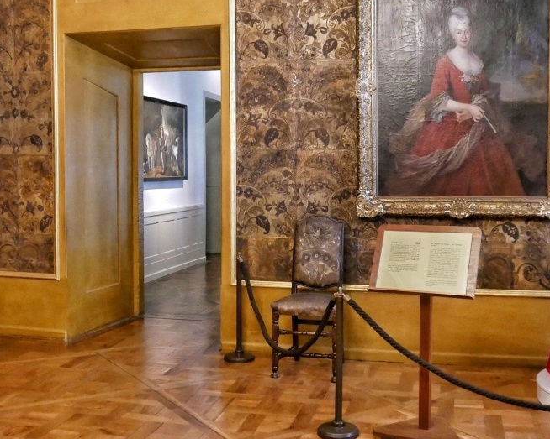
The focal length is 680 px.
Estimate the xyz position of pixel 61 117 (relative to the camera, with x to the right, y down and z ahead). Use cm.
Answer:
(-187, -89, 610)

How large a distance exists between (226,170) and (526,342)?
2.76 meters

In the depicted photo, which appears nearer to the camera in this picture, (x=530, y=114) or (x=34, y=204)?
(x=530, y=114)

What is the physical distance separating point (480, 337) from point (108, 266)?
3.65 m

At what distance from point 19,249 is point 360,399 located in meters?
3.51

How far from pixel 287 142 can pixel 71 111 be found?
6.65 feet

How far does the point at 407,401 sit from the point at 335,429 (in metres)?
0.80

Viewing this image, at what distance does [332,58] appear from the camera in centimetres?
547

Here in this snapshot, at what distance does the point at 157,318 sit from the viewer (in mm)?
7213

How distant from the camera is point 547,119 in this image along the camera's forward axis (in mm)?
5010

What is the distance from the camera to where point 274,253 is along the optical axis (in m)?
5.66

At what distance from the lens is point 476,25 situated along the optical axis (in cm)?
511

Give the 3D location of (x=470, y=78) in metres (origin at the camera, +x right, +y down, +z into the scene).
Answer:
(1.49, -1.08, 5.13)

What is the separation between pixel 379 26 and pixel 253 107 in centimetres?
121

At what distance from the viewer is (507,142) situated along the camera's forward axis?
5.09 metres

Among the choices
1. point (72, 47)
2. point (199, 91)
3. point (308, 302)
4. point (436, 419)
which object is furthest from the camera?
point (199, 91)

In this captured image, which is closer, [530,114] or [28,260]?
[530,114]

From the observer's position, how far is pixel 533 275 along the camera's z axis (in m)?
5.14

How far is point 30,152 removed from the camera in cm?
622

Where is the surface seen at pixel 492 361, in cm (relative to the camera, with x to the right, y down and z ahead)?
(170, 111, 526)

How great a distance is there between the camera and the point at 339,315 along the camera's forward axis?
12.5 feet

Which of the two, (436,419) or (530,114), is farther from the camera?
(530,114)

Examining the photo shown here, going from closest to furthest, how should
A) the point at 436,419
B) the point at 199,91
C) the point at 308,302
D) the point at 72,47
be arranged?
the point at 436,419
the point at 308,302
the point at 72,47
the point at 199,91
